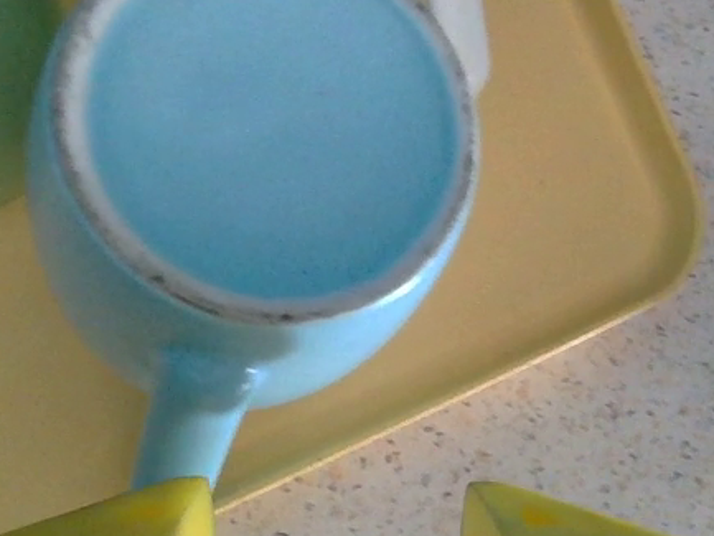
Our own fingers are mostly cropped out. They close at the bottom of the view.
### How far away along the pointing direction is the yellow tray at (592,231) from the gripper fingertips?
13.4 centimetres.

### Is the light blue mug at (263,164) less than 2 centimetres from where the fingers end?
No.

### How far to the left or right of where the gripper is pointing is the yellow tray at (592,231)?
8.5 centimetres right.

